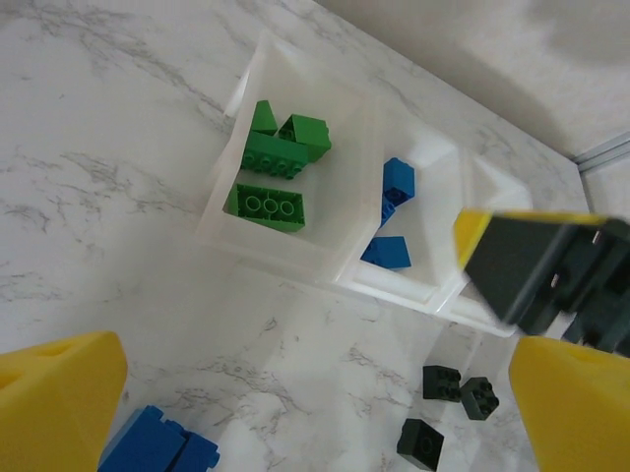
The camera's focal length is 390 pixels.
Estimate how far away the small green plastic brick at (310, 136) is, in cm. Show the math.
Physical size ≈ 4.8 cm
Edges: (288, 118), (327, 150)
Size in pixels = sqrt((327 - 288)^2 + (150 - 118)^2) = 50 px
Depth = focal length * physical size / size in pixels = 390 * 4.8 / 50 = 37.4 cm
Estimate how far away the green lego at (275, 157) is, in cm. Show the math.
Physical size ≈ 3.3 cm
Edges: (271, 175), (279, 140)
Size in pixels = sqrt((279 - 271)^2 + (175 - 140)^2) = 36 px
Depth = focal length * physical size / size in pixels = 390 * 3.3 / 36 = 35.8 cm
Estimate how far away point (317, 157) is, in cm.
39.0
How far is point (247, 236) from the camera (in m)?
0.292
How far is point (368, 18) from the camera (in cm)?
54.1
